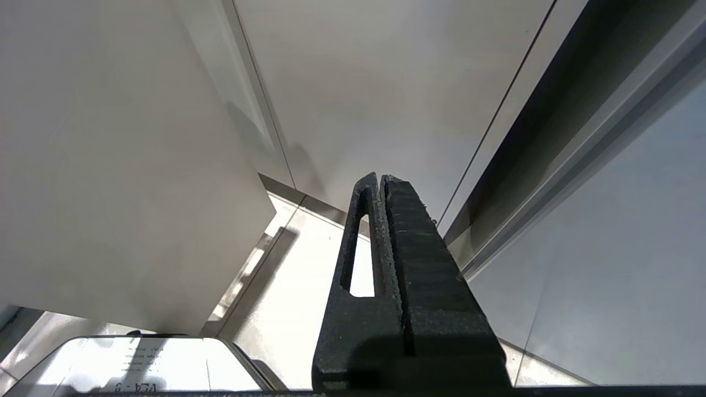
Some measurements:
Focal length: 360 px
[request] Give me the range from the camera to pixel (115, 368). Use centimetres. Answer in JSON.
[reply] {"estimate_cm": 53.4}
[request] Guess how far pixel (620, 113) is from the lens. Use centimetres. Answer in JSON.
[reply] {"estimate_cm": 22.9}
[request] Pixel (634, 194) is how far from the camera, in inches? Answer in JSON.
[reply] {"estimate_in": 9.1}
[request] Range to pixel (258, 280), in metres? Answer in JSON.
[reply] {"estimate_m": 0.841}
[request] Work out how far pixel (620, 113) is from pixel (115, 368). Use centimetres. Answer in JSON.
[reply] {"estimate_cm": 69.1}
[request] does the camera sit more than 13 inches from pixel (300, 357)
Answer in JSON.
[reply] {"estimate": true}
